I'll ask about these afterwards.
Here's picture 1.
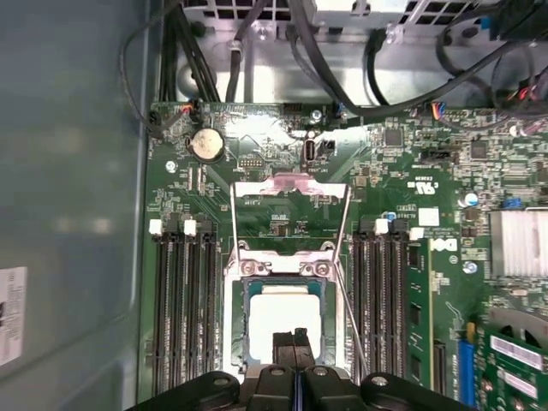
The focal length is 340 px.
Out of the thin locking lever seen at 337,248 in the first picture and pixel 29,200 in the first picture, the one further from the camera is the thin locking lever seen at 337,248 in the first picture.
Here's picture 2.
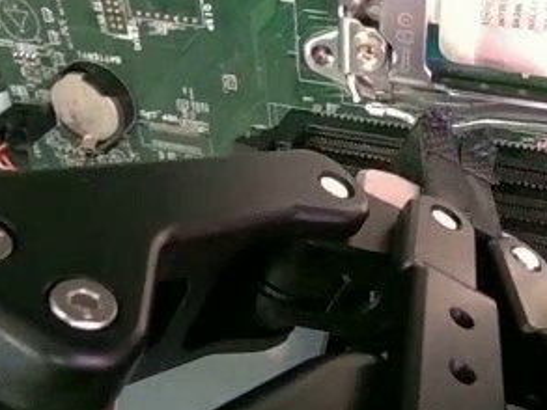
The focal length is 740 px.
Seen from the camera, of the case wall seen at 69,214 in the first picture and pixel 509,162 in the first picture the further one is pixel 509,162 in the first picture.
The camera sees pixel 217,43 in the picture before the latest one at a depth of 24.7 cm.
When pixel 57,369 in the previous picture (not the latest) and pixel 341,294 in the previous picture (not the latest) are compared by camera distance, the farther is pixel 341,294 in the previous picture (not the latest).
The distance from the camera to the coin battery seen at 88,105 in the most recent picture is 20.3 cm.
